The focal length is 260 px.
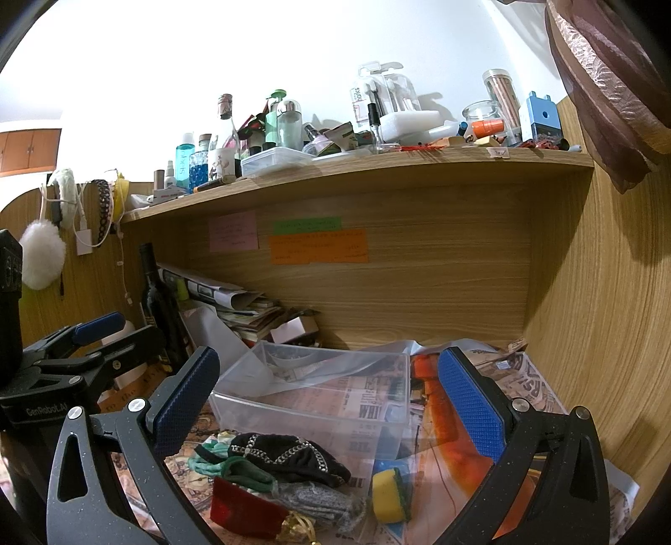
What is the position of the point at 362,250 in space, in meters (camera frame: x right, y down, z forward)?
(0.060, -0.050, 0.476)

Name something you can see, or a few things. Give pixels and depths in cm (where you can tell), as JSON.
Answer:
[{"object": "yellow sponge", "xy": [388, 489], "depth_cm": 17.9}, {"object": "red velvet pouch", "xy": [241, 513]}, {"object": "grey sock", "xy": [319, 501]}]

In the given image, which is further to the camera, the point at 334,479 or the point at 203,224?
the point at 203,224

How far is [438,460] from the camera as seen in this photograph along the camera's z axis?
0.759 feet

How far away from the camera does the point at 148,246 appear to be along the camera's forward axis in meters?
0.380

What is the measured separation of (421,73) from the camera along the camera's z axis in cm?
36.3

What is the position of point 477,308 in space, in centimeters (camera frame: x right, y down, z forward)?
(27.5, 5.7, 42.6)

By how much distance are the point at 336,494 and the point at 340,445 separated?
0.089m

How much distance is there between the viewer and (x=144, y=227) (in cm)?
46.4

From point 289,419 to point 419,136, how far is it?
362mm

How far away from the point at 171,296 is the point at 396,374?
1.412 feet

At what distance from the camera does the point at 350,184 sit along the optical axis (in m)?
0.334

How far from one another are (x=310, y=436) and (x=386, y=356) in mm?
177

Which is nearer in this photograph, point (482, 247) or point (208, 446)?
point (208, 446)

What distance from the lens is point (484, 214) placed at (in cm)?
38.5

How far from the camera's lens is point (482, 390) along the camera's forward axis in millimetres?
71

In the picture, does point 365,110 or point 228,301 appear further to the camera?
point 228,301

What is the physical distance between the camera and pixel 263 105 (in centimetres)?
40.7
